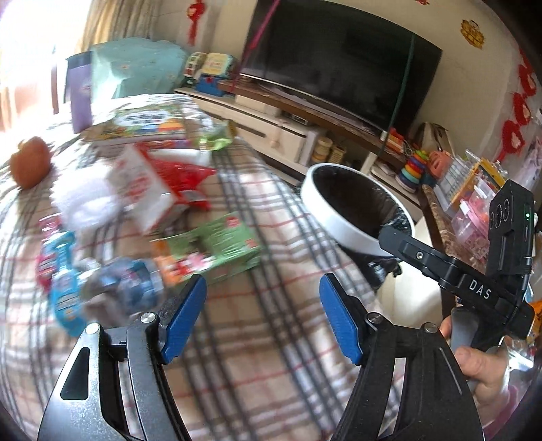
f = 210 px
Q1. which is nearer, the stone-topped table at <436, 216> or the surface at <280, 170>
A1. stone-topped table at <436, 216>

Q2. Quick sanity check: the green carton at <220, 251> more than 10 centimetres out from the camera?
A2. yes

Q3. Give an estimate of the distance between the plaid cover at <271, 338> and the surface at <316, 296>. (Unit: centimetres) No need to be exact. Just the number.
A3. 6

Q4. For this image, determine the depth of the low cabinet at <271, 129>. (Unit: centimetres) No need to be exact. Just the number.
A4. 115

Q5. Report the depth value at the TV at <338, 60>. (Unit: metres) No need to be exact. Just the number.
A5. 0.89

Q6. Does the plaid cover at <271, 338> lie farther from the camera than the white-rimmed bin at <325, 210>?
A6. no

